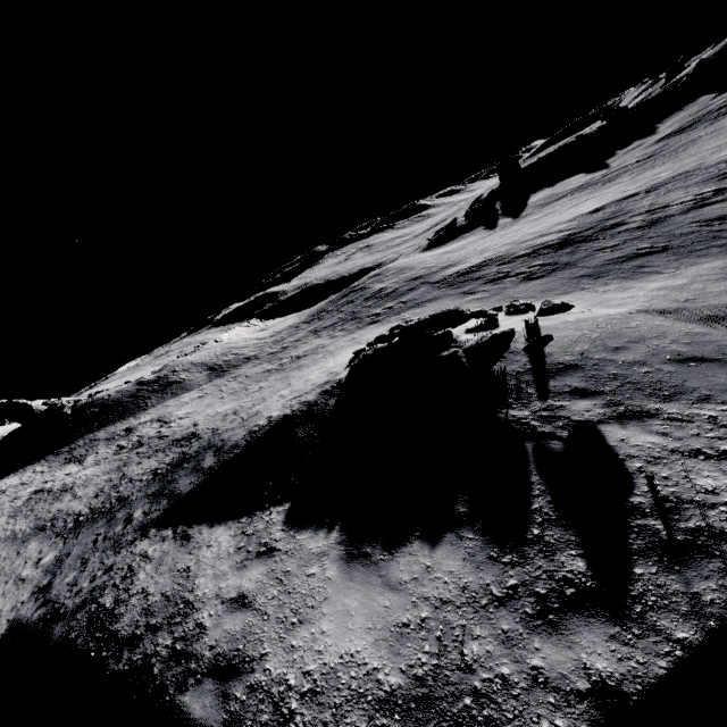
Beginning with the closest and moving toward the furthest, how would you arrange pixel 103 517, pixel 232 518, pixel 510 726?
pixel 510 726 < pixel 232 518 < pixel 103 517

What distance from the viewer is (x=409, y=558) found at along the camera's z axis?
609cm

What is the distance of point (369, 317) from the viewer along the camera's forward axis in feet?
76.1

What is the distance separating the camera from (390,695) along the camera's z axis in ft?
14.8

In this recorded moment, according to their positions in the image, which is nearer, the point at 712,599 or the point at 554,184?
the point at 712,599

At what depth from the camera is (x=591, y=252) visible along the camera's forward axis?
52.2ft

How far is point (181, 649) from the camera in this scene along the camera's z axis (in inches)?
250

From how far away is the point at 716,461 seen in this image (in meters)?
5.58

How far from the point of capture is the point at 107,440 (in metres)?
26.2

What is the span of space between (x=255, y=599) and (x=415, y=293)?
1905cm

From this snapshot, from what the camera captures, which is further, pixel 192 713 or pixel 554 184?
pixel 554 184

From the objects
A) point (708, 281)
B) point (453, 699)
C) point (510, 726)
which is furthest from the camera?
point (708, 281)

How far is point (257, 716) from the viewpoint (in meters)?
4.91

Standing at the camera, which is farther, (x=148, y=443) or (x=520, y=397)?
(x=148, y=443)

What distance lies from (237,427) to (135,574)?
20.8 feet

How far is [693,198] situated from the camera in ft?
53.3

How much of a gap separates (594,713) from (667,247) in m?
15.3

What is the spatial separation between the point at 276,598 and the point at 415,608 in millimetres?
2677

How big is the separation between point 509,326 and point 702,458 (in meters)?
6.81

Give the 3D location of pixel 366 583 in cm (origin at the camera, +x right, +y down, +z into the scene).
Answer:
(5, 365, 604)

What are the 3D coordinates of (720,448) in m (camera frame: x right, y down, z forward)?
(5.71, 1.35, 5.81)

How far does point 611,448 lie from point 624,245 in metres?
12.5

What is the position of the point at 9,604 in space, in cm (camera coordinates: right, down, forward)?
(-1122, 765, 1152)
